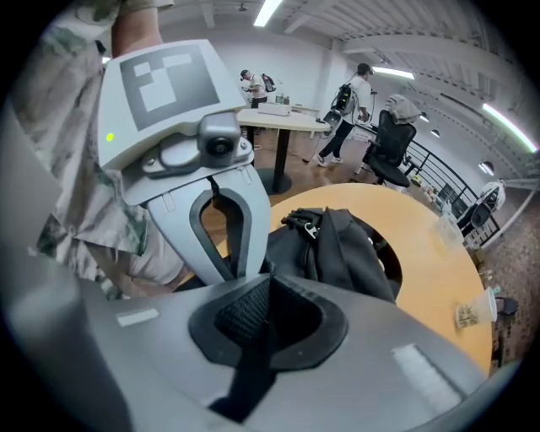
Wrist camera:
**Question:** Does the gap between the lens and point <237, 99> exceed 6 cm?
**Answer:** yes

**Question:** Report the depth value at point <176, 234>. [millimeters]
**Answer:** approximately 93 mm

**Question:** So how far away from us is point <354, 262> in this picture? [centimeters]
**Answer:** approximately 10.0 cm

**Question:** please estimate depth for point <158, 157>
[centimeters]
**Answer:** approximately 7.4 cm

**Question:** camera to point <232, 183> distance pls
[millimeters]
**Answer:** approximately 111 mm

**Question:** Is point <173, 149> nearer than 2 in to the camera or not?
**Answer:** no

